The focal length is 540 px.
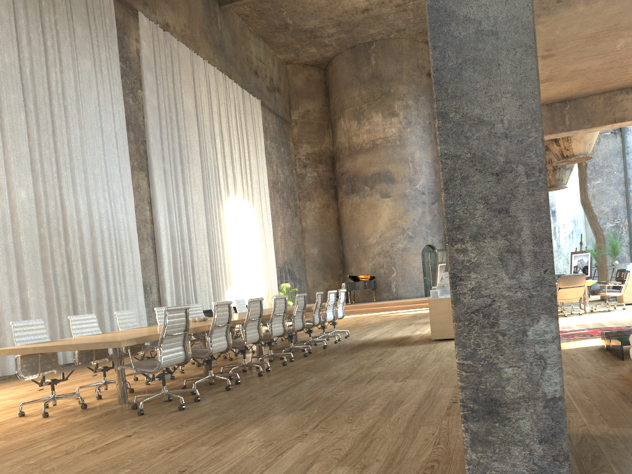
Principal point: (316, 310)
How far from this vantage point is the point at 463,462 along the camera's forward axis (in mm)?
3038

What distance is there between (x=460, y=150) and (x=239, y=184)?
17.1 meters

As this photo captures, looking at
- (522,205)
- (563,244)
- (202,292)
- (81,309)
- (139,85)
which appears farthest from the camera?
(563,244)

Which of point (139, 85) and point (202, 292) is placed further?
point (202, 292)

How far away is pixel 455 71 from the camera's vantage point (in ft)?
7.94

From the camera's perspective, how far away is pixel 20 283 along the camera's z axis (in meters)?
9.89

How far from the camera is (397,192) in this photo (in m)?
23.6

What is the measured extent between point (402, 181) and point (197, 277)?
11579mm

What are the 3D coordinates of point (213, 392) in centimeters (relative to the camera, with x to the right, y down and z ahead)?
(-117, 94, 620)

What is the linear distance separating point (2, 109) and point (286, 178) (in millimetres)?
14837

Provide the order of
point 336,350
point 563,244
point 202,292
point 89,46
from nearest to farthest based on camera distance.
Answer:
point 336,350 < point 89,46 < point 202,292 < point 563,244

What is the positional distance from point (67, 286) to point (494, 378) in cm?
1027

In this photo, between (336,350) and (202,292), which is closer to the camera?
(336,350)

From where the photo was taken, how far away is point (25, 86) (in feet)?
33.8

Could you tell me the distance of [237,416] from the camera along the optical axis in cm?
477

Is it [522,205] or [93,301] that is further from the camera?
[93,301]

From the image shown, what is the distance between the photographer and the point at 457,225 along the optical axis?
2.46 metres

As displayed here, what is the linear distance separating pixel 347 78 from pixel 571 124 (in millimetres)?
16835

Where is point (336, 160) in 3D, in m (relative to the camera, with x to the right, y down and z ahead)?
(0.95, -7.09, 25.61)

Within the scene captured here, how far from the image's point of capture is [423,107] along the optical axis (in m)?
23.8

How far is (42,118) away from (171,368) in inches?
235

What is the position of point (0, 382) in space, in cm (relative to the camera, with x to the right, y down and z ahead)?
(-540, 123, 929)

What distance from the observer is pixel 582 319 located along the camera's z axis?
10.6m
